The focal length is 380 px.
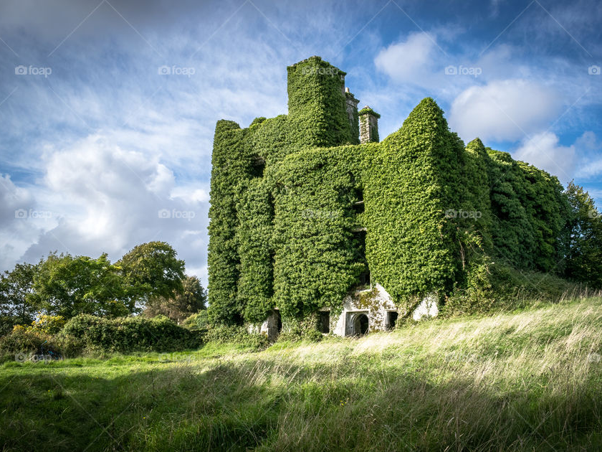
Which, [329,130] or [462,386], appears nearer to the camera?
[462,386]

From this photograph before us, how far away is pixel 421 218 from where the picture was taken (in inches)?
686

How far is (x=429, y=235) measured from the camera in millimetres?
17110

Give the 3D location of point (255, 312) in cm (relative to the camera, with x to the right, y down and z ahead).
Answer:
(-269, 511, 2245)

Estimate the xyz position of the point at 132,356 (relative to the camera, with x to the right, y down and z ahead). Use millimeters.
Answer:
(-7956, 6191, 18033)

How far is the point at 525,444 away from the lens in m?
4.38

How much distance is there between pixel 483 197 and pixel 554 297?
672 cm

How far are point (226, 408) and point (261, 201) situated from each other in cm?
1766

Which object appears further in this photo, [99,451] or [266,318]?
[266,318]

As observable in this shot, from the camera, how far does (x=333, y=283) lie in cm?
1959

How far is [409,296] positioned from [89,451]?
14074 mm

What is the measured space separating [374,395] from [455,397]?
1.24 metres

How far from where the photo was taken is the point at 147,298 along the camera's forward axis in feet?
118

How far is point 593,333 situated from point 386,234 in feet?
36.1

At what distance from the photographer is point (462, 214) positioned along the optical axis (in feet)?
59.6

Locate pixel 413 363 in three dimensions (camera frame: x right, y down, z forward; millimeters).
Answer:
(2427, 2965, 8148)

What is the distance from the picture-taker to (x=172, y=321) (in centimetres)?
2416

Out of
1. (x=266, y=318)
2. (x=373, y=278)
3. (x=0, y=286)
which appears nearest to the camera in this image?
(x=373, y=278)

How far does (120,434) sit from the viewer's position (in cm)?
646

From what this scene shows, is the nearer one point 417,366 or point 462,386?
point 462,386

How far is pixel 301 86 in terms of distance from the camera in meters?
24.0

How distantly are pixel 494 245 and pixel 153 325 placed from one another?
20482mm

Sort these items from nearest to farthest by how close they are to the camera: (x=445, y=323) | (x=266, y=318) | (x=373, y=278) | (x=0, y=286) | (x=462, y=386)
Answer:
(x=462, y=386) → (x=445, y=323) → (x=373, y=278) → (x=266, y=318) → (x=0, y=286)
